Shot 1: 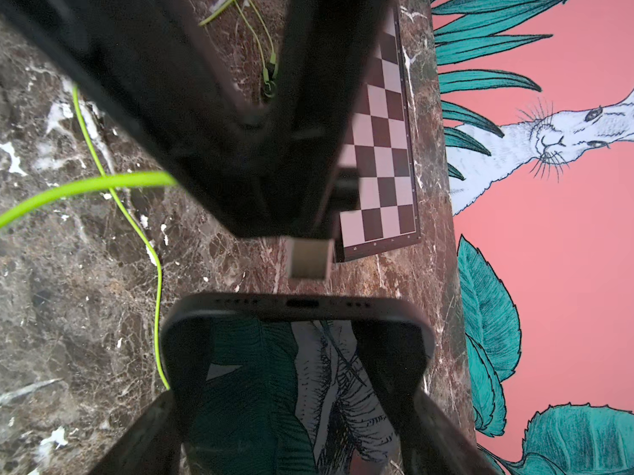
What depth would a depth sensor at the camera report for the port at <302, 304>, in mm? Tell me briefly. Looks like 65 mm.
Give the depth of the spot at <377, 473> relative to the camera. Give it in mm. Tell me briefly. About 91 mm.
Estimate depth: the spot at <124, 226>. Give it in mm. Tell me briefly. About 187 mm from the camera.
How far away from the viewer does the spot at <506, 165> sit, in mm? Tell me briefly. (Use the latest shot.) Roughly 476 mm from the viewpoint.
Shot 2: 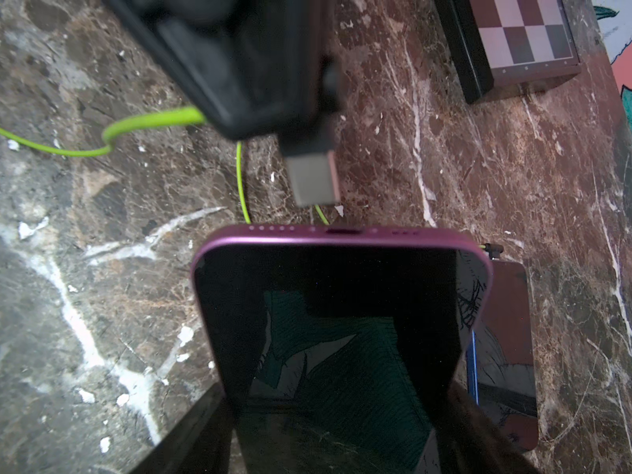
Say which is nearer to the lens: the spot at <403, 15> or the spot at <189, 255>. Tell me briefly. The spot at <189, 255>.
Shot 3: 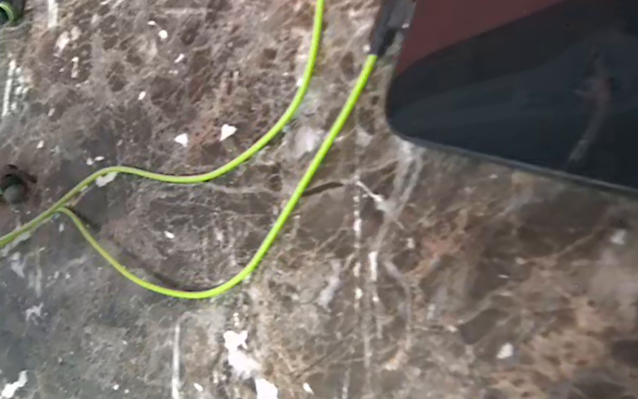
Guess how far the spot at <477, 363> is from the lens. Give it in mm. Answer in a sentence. It's 148 mm away.
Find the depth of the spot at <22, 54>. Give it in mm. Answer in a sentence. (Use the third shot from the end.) It's about 155 mm away.
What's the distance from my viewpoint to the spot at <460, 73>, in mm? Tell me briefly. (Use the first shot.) Roughly 499 mm from the viewpoint.
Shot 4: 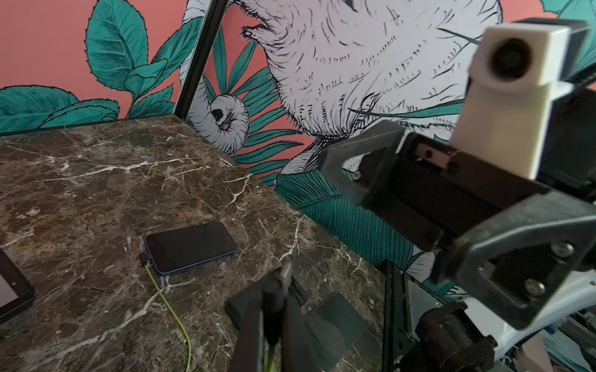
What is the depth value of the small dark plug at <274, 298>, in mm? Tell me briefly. About 88 mm from the camera.
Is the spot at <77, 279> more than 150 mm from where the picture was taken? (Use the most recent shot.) yes
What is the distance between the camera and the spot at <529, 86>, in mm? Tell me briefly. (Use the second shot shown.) About 246 mm.
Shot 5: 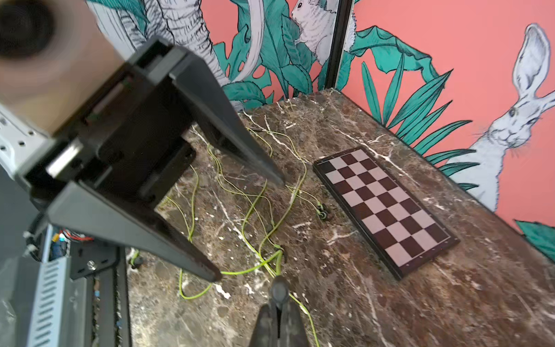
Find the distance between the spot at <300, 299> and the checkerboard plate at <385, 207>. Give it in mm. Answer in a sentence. I'd say 239 mm.
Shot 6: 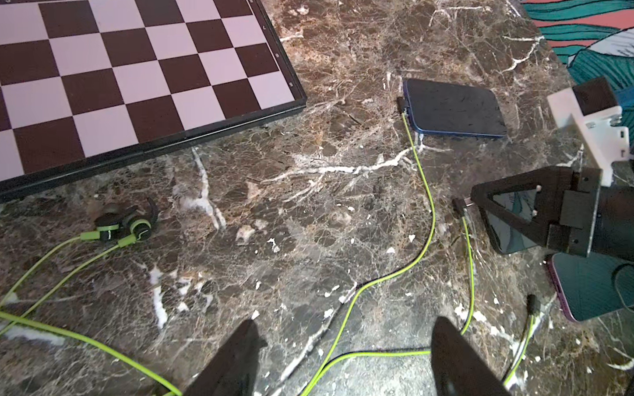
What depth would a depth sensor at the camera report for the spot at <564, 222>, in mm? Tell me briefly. 221 mm, roughly.
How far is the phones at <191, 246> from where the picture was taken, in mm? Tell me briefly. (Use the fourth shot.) 446 mm, roughly.
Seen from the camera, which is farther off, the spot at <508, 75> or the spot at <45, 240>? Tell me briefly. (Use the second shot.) The spot at <508, 75>.
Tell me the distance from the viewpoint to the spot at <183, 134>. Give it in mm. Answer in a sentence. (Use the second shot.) It's roughly 164 mm from the lens.
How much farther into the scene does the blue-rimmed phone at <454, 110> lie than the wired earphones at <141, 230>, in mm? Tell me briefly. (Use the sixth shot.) Roughly 131 mm farther from the camera.
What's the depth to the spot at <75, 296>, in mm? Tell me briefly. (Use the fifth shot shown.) 357 mm from the camera.
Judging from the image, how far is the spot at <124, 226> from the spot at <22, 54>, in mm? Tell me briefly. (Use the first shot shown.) Best guess: 109 mm.
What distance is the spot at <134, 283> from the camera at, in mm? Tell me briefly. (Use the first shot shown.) Approximately 189 mm.
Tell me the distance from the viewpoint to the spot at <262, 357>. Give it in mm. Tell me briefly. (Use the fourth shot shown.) About 75 mm from the camera.
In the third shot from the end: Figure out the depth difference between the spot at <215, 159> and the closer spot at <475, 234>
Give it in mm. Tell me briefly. Looks like 589 mm.
